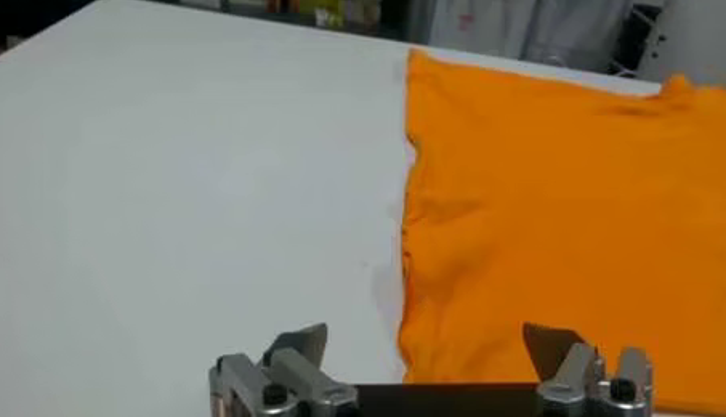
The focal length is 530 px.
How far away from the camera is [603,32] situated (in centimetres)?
193.1

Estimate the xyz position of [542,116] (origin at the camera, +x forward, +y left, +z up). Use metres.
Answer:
(0.512, -0.180, 0.092)

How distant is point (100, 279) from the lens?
281 mm

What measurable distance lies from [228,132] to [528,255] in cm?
24.4

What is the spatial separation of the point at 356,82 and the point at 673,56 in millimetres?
1958

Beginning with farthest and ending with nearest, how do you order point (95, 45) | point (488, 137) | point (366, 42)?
point (366, 42)
point (95, 45)
point (488, 137)

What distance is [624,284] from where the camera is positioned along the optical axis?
317 mm

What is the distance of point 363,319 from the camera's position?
10.91 inches

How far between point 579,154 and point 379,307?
269mm

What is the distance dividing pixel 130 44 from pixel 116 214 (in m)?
0.28

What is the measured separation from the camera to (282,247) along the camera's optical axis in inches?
12.43

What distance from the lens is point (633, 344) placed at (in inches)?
10.85

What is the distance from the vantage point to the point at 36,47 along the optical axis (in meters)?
0.50

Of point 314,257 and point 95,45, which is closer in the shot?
point 314,257

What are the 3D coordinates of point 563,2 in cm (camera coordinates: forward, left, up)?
(188.1, -74.0, 75.9)

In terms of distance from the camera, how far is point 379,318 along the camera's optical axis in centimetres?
27.9

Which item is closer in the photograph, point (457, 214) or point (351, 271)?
point (351, 271)

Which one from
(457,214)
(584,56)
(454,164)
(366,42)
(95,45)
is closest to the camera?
(457,214)

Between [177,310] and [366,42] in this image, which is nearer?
[177,310]

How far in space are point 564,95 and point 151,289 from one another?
465 millimetres

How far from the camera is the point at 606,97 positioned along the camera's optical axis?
0.57 m

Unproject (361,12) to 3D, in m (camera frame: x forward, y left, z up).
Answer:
(1.790, 0.002, 0.664)

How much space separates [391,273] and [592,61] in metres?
2.00
